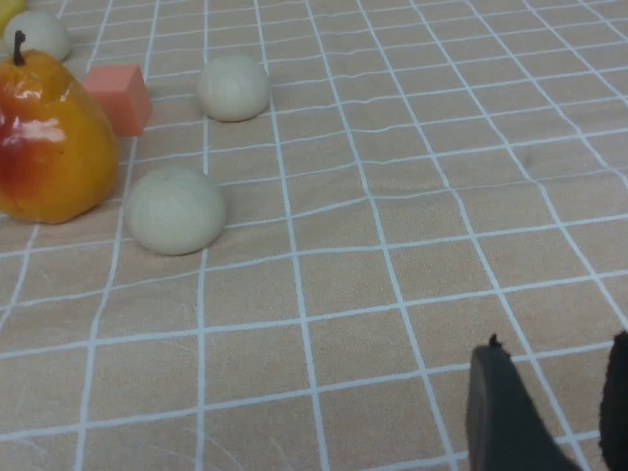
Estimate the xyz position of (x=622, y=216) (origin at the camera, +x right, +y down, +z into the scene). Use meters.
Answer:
(0.169, -0.011, 0.328)

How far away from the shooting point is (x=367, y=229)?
0.330 m

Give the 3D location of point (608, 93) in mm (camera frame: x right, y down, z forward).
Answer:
(209, -101, 425)

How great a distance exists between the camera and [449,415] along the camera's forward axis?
243 millimetres

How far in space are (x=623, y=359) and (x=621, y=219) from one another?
243 mm

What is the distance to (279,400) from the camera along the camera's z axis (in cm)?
25.2

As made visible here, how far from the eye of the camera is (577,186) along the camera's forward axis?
349 mm

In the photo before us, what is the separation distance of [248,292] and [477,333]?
0.370ft

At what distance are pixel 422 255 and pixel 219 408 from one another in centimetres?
13.2

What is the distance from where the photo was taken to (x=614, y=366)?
0.115 metres

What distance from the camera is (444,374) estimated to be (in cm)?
25.8

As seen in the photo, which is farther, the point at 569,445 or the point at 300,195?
the point at 300,195

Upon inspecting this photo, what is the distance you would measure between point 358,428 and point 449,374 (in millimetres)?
48

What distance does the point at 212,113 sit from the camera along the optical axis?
1.373 ft

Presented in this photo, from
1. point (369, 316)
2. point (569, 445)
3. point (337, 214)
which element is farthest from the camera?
point (337, 214)

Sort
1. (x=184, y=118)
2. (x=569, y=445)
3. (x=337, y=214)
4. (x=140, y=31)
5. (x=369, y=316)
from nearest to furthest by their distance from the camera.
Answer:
(x=569, y=445) < (x=369, y=316) < (x=337, y=214) < (x=184, y=118) < (x=140, y=31)

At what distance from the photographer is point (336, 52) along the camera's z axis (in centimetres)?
49.6

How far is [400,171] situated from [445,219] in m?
0.052

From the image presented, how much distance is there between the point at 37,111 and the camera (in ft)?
1.005

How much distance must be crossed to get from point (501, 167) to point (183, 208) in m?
0.195

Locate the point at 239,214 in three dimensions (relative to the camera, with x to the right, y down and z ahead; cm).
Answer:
(-4.4, -1.2, 34.6)

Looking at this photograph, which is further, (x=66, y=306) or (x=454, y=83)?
(x=454, y=83)

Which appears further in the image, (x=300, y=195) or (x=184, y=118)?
(x=184, y=118)
